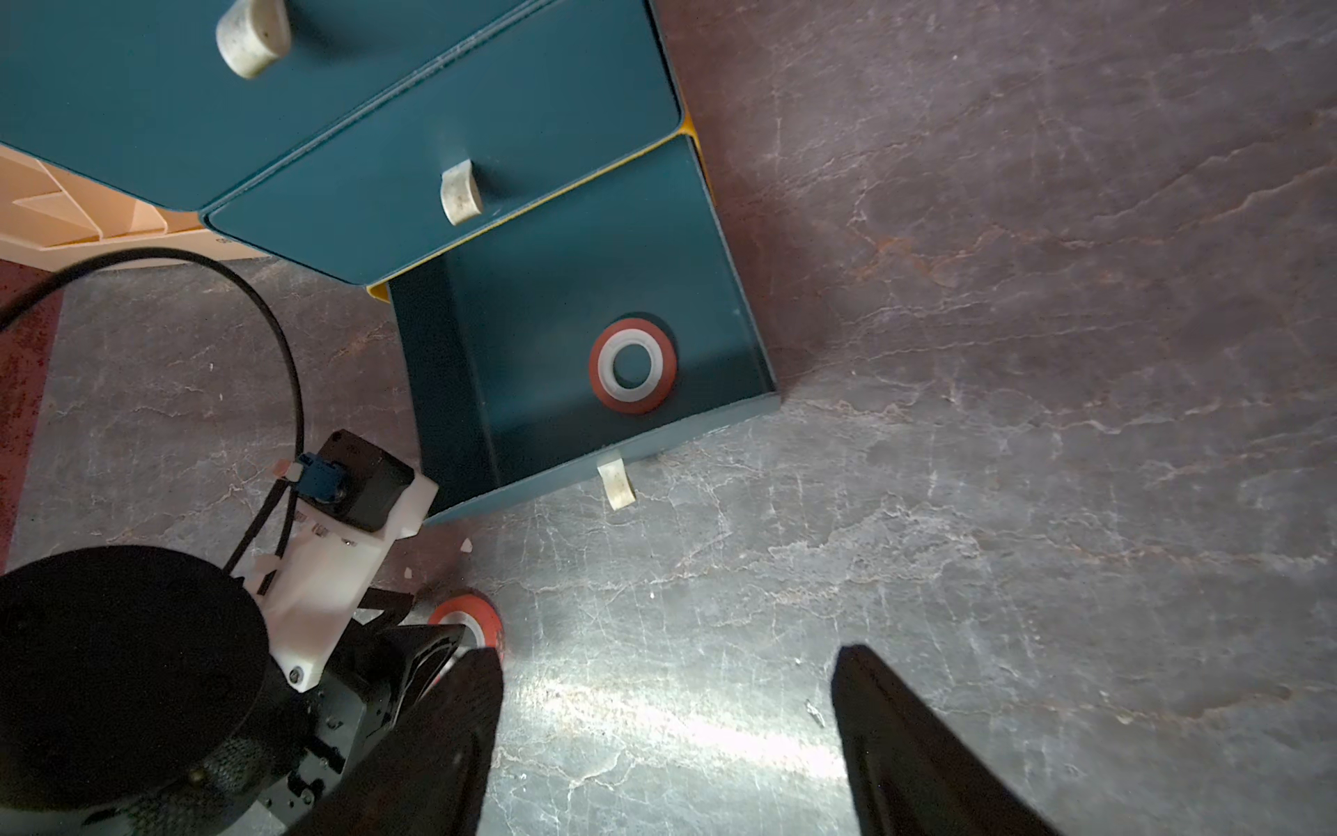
Question: The teal drawer at column 550, row 102 is staying where it is; to get the smaller roll at column 629, row 332 there, must it go farther from the camera or closer to it?
Answer: closer

Question: Is the gripper opening of 3 cm wide enough to fit around the smaller roll at column 629, row 332? Answer yes or no.
Answer: no

Question: Depth from the camera, the bottom drawer at column 503, row 311 as reference: is the teal drawer at column 550, row 102 farther or closer?
Answer: closer

Question: Direction in the image for moving the teal drawer at column 550, row 102 to the smaller roll at column 629, row 332? Answer up or down.
Answer: down

Question: which way does the bottom drawer at column 503, row 311 move in the image to get to the teal drawer at column 550, row 102, up or down?
Answer: up

